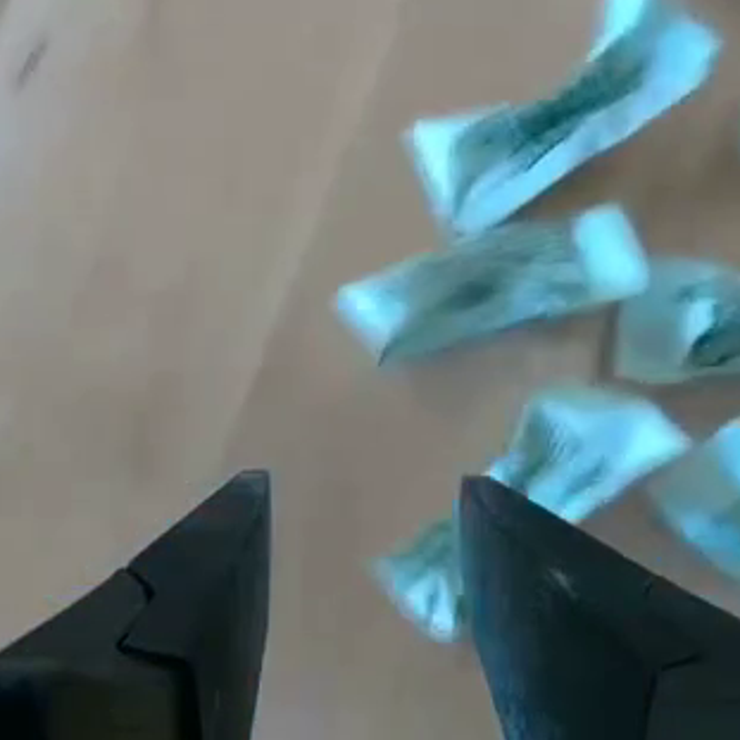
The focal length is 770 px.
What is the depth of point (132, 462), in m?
0.157
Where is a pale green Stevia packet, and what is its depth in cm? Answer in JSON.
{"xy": [541, 270], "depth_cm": 15.3}
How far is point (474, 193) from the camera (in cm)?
16.2
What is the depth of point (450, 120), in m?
0.160
